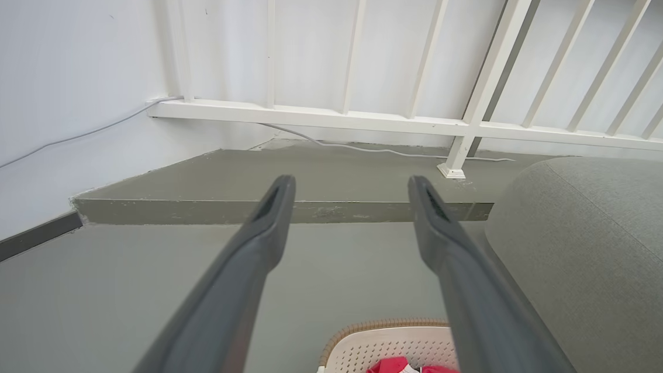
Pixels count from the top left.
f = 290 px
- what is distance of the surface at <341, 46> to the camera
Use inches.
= 34.2
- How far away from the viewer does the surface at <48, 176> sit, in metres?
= 0.570
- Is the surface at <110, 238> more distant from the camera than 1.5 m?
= no
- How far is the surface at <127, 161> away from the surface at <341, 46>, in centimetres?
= 67.2
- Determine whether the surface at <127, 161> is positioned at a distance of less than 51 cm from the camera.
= no
